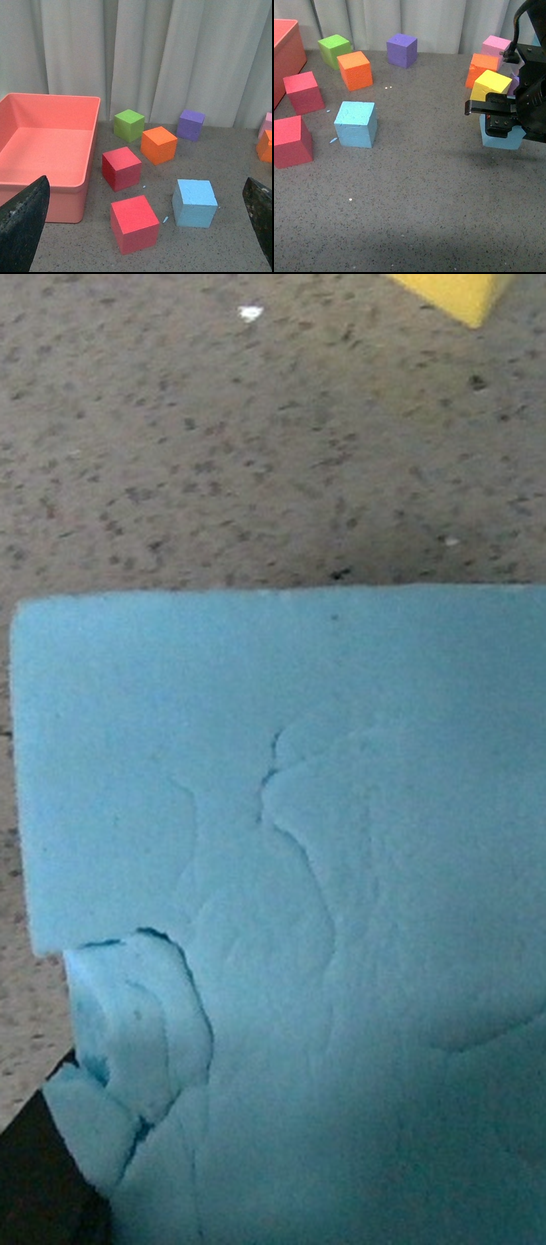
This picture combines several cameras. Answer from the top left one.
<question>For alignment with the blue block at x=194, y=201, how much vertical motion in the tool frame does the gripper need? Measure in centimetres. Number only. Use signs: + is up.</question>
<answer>-21.2</answer>
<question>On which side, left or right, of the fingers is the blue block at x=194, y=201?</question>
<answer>right</answer>
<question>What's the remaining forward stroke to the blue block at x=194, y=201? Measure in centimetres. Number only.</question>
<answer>20.6</answer>
